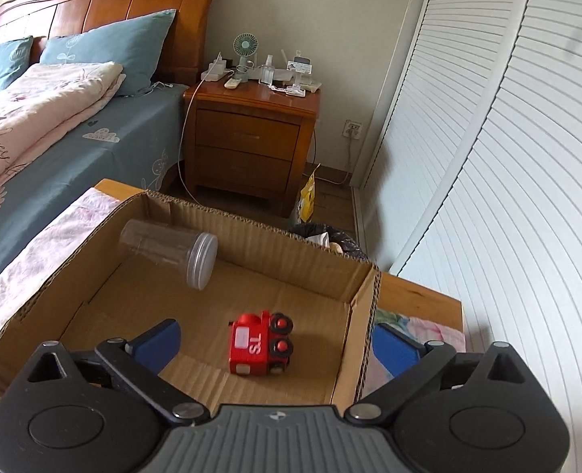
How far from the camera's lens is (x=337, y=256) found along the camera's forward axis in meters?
0.272

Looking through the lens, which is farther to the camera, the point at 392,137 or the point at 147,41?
the point at 392,137

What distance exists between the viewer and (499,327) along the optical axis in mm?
357

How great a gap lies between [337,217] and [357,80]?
0.645 meters

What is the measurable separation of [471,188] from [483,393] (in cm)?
57.0

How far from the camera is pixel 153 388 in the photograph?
0.060m

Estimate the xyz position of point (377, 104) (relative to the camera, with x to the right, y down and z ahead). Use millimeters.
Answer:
(400, -607, 1250)

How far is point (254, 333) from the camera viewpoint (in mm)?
228

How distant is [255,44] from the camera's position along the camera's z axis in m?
0.989

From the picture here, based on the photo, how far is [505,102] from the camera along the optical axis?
1.335ft

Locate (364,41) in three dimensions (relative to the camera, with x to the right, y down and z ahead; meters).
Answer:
(0.324, -0.843, 1.070)

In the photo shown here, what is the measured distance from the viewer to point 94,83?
28.62 inches

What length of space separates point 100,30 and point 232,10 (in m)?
0.558

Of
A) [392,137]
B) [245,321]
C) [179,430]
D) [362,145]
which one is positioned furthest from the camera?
[362,145]

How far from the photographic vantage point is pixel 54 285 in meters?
0.189

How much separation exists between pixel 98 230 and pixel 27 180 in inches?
20.73

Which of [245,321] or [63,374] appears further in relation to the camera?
[245,321]

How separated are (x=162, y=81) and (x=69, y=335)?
3.738 ft

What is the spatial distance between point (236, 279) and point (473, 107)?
2.061ft

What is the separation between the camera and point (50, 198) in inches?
18.75

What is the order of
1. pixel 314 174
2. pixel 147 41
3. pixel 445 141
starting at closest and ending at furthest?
pixel 445 141, pixel 147 41, pixel 314 174

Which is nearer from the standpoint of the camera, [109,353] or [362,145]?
[109,353]

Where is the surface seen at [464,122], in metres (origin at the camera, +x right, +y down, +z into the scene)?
(0.405, -0.271, 0.583)
